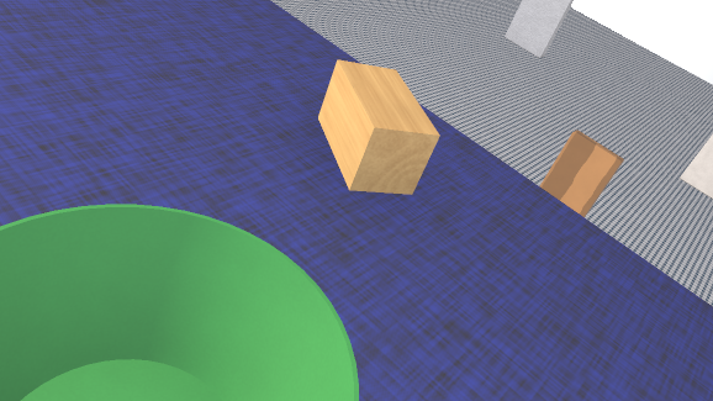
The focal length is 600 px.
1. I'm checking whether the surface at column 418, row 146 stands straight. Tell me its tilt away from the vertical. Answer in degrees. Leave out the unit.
0
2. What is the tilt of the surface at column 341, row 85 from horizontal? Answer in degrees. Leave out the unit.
90
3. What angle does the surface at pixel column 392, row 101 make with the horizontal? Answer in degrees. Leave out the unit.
0
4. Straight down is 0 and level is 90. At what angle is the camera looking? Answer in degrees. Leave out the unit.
55
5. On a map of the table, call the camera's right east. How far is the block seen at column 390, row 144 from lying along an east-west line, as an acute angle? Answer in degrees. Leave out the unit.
73
